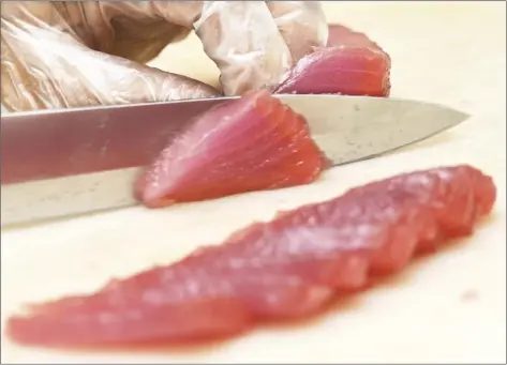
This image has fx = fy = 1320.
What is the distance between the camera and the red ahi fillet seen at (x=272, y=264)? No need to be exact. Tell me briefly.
16 inches.

